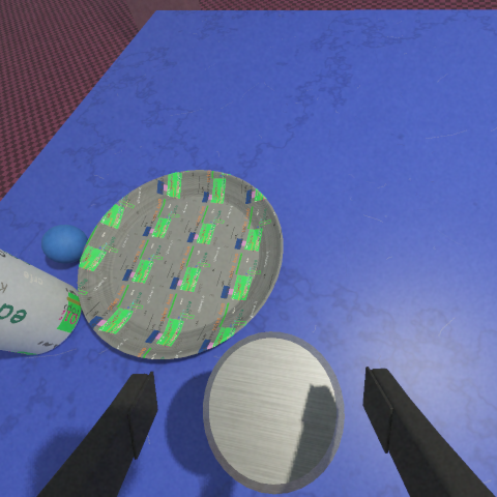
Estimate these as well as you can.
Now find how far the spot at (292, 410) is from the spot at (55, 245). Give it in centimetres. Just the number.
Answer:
28.7
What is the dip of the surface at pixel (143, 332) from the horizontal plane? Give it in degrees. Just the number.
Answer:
33
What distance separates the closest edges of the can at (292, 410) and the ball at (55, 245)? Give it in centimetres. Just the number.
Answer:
22.1
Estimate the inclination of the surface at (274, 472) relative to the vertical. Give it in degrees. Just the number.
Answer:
90
